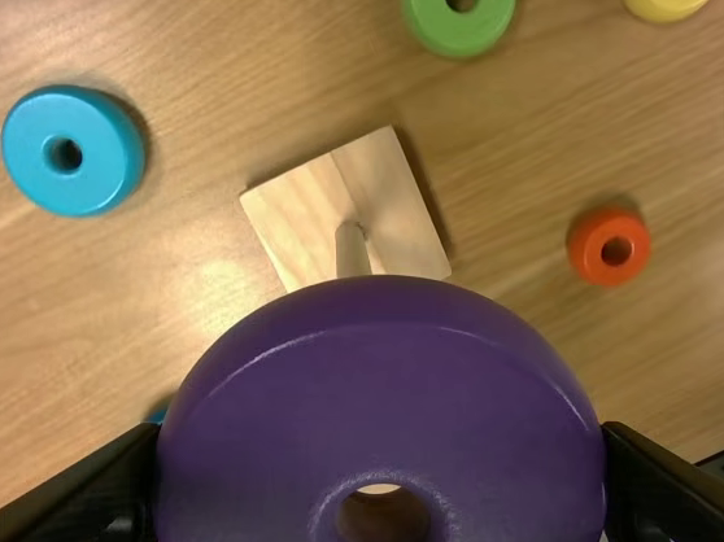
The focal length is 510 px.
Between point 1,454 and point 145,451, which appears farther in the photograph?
point 1,454

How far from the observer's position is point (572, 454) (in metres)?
0.073

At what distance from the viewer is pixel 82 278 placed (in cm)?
27.8

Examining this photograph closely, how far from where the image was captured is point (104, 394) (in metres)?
0.300

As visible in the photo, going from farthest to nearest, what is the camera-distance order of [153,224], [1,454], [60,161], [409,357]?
1. [1,454]
2. [153,224]
3. [60,161]
4. [409,357]

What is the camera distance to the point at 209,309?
288 mm

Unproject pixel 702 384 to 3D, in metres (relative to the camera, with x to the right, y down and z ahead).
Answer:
(0.223, 0.074, 0.323)

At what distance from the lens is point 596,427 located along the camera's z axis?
0.248ft

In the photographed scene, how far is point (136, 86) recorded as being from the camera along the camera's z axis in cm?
25.2

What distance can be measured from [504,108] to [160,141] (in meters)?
0.178

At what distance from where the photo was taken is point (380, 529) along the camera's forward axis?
0.284 ft

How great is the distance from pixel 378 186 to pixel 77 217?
159mm

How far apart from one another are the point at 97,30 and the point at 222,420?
0.242 m

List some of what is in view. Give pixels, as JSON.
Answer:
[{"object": "purple ring", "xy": [383, 390]}, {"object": "light blue ring", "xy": [73, 151]}]

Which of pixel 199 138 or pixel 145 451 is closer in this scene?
pixel 145 451

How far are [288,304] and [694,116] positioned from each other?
0.287 meters

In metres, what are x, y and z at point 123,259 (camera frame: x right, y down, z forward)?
(-0.129, -0.006, 0.277)

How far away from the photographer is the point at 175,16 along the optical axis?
0.244 meters
